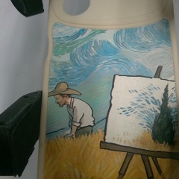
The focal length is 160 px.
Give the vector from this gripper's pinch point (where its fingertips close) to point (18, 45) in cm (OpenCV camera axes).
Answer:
(-10.9, -6.6, 10.7)

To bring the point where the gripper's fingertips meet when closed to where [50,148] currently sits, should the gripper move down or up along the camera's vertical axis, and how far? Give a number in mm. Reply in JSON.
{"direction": "down", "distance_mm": 20}

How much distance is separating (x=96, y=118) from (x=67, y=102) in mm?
16

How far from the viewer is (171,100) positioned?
0.256ft

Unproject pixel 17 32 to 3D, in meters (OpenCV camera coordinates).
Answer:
(-0.098, -0.078, 0.226)

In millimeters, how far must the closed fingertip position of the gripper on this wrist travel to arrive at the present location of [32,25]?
176

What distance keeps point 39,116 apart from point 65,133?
16mm

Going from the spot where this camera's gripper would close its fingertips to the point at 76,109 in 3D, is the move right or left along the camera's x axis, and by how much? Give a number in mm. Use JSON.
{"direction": "left", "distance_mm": 21}

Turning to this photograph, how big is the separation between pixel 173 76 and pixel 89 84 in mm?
43

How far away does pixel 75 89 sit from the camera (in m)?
0.080

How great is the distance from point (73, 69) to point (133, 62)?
0.101ft

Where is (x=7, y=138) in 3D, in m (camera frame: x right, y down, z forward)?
(-0.030, 0.018, 0.061)

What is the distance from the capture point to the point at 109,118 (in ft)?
0.251

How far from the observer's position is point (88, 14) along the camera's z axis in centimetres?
9.0

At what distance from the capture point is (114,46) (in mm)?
84

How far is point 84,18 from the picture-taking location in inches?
3.53

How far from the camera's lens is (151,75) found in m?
0.080

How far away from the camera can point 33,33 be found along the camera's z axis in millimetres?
223

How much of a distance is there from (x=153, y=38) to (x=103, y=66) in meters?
0.031

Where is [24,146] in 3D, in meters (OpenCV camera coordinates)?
(-0.027, 0.024, 0.070)

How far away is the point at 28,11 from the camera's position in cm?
10.7
